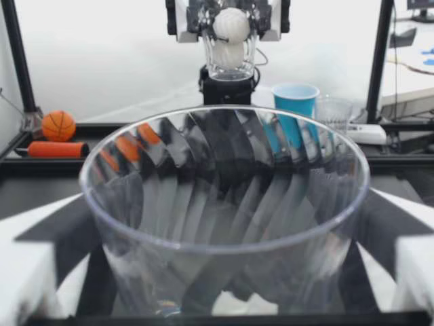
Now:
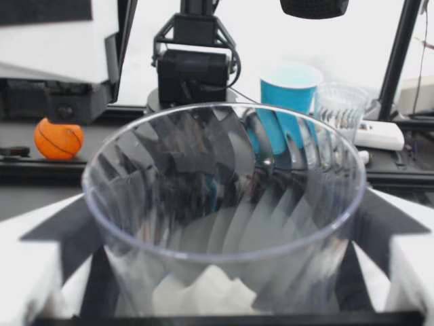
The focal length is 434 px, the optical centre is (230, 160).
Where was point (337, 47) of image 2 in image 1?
[332, 73]
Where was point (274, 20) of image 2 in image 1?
[283, 55]
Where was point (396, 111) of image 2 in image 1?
[380, 116]
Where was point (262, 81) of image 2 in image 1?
[274, 95]
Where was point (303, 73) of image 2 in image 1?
[305, 90]
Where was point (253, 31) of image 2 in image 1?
[267, 65]
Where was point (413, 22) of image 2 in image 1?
[384, 49]
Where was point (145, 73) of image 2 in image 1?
[185, 102]
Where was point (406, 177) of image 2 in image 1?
[385, 159]
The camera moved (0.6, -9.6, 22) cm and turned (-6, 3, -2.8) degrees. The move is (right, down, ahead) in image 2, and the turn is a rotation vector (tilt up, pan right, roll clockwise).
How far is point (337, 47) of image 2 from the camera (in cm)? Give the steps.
In image 1: (332, 73)
Lens distortion: small
With the camera's turn undone = (332, 73) rotated by (6, -3, 2.8) degrees = (316, 30)
Shift in x = 316 - 337 = -21 px
Pixels from centre = 316 - 230 = 86 px
Depth = (focal length * move right - pixels from centre * move ahead) / shift = (434 * 0.6 - 86 * 22) / (-21) = (260.4 - 1892) / (-21) = -1631.6 / (-21) = 77.7 cm
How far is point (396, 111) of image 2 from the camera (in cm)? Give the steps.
In image 1: (380, 116)
Lens distortion: small
With the camera's turn undone = (380, 116) rotated by (6, -3, 2.8) degrees = (360, 77)
Shift in x = 360 - 396 = -36 px
Pixels from centre = 360 - 230 = 130 px
Depth = (focal length * move right - pixels from centre * move ahead) / shift = (434 * 0.6 - 130 * 22) / (-36) = (260.4 - 2860) / (-36) = -2599.6 / (-36) = 72.2 cm
